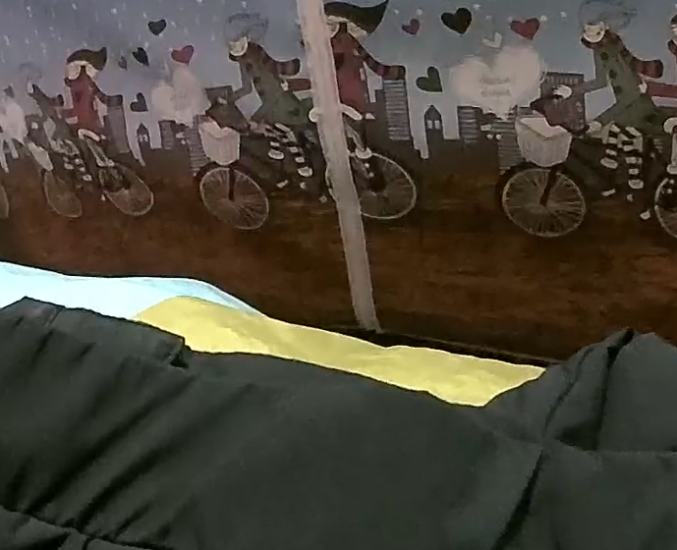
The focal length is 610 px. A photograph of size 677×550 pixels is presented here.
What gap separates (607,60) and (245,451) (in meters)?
0.59

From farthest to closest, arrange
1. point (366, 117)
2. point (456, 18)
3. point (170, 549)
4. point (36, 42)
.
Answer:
point (36, 42) > point (366, 117) > point (456, 18) > point (170, 549)

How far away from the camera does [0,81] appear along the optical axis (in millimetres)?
827

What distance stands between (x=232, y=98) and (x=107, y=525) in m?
0.66

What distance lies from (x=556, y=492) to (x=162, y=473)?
3.04 inches

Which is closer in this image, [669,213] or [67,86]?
[669,213]

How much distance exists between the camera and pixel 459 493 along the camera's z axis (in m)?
0.11

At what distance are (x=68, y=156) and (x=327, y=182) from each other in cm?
41.8

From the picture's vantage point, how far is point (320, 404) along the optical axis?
0.367ft

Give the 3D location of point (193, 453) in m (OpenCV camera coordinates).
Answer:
(-0.027, 0.032, 0.104)

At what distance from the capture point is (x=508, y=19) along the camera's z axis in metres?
0.56

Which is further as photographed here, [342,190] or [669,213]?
[342,190]

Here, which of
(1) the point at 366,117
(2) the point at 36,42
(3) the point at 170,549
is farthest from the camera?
(2) the point at 36,42

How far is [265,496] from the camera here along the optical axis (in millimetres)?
100

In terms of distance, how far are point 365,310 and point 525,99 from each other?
34.7 cm

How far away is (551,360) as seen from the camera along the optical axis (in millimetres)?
729

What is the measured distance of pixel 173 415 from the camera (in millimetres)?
108

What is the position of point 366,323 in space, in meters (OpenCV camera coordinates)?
(0.036, 0.064, 0.803)

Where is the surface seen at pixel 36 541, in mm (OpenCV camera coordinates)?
(-54, 45, 90)

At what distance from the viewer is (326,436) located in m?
0.11

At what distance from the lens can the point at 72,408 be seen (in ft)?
0.35

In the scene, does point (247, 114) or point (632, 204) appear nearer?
point (632, 204)

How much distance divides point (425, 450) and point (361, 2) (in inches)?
22.93
